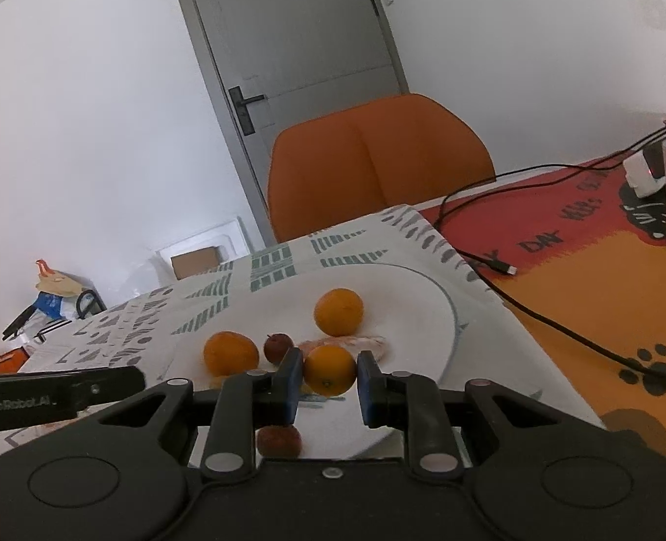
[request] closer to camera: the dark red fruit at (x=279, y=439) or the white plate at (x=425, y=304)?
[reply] The dark red fruit
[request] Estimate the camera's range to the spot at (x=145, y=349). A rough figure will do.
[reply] 36 cm
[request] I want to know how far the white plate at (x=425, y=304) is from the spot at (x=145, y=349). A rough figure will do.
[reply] 30 cm
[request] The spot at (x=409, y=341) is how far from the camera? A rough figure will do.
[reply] 23 cm
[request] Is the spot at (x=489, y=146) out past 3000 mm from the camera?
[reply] No
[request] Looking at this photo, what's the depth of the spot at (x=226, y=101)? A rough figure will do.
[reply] 148 cm
